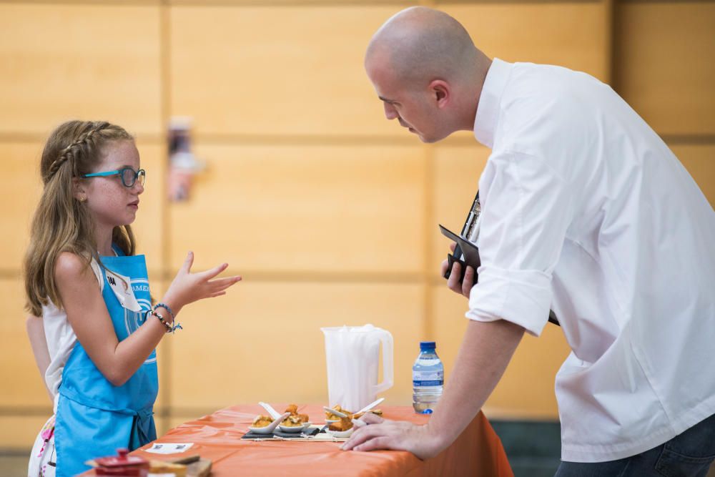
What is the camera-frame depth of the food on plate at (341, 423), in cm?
486.3
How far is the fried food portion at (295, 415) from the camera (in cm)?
494.6
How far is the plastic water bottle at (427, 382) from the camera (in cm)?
515.8
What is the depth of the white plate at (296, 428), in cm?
486.9
